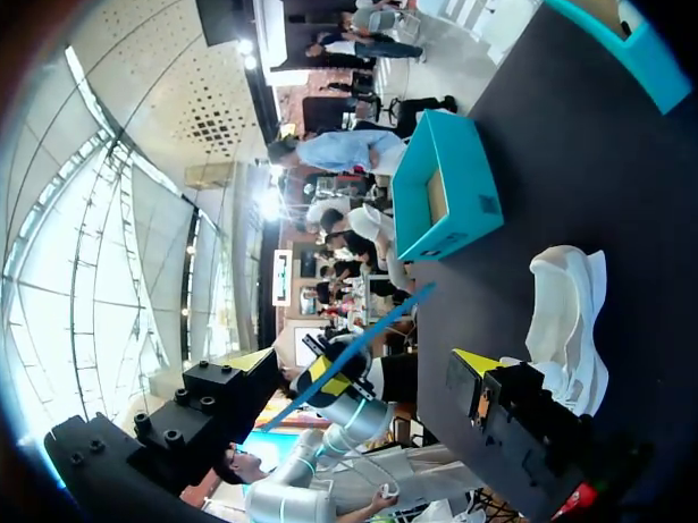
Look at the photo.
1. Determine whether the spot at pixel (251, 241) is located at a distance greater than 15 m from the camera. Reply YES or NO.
NO
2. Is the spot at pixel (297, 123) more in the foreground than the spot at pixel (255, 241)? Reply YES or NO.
YES
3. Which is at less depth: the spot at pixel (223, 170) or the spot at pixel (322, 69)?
The spot at pixel (322, 69)
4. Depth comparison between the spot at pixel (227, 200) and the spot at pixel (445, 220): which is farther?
The spot at pixel (227, 200)
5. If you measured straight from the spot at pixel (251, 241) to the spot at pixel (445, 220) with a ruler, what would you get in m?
Approximately 7.40 m
